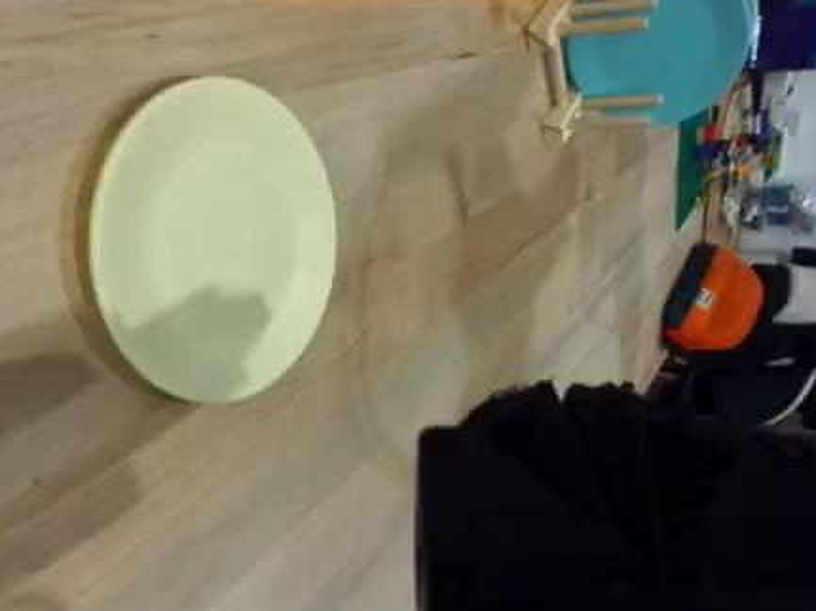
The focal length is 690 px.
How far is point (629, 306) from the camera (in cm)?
76.3
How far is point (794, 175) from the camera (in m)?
2.328
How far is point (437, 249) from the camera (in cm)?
39.0
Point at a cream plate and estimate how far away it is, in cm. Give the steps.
Pixel: (211, 234)
Edges: (211, 78), (211, 401)
Span in pixels = 401 − 78 = 323 px
True span ≈ 11.3 cm
Depth = focal length × true span ÷ span in pixels = 690 × 11.3 ÷ 323 = 24.1 cm
